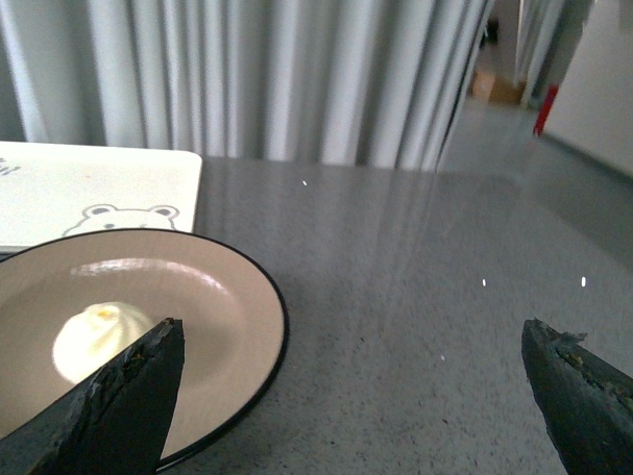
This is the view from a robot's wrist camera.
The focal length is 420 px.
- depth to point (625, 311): 45.7cm
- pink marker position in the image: pink marker not found
